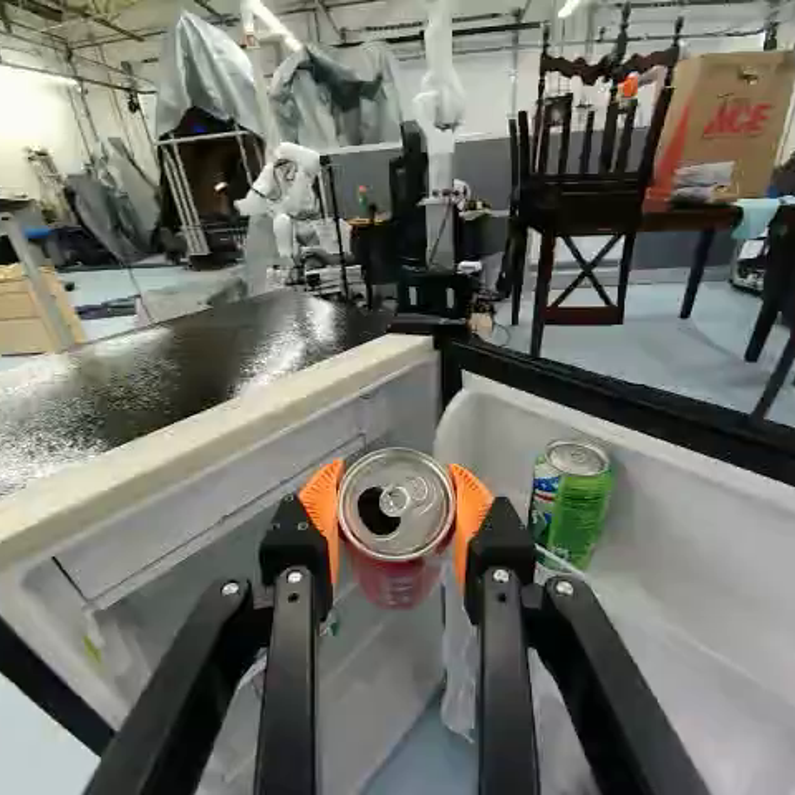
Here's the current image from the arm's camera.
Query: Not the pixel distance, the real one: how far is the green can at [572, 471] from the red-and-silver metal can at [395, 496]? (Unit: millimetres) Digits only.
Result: 197
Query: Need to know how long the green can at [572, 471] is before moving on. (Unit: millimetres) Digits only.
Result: 103
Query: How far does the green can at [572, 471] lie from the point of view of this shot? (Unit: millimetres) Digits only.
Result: 322
